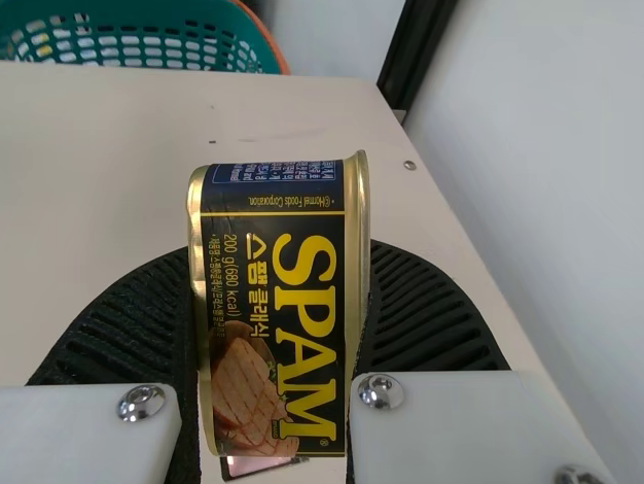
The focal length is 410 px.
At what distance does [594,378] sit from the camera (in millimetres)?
323

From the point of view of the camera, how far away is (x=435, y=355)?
77mm

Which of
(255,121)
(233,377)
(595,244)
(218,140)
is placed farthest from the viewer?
(255,121)

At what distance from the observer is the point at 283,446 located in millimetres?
104

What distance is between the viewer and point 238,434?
10.4 centimetres

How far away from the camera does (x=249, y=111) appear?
43.3 centimetres

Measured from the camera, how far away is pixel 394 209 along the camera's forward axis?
38.9 cm

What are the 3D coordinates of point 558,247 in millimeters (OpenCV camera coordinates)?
(206, 5, 351)

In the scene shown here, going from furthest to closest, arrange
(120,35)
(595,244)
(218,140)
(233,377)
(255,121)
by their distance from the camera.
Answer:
(120,35), (255,121), (218,140), (595,244), (233,377)

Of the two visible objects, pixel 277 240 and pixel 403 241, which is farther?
pixel 403 241

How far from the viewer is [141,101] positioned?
0.409 meters

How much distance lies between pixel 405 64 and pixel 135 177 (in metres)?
0.354

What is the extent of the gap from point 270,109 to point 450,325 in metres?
0.402

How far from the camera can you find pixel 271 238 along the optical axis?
3.77 inches

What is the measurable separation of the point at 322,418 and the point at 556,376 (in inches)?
13.03

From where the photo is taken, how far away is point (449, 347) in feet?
0.258

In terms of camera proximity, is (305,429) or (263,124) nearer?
(305,429)

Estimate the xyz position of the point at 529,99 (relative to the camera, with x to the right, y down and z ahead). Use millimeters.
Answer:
(193, -132, 372)

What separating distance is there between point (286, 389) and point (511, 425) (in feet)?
0.189

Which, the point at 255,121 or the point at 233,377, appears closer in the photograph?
the point at 233,377

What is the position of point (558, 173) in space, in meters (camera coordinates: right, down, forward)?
(0.205, -0.059, 0.349)

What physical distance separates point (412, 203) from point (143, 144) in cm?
26.1
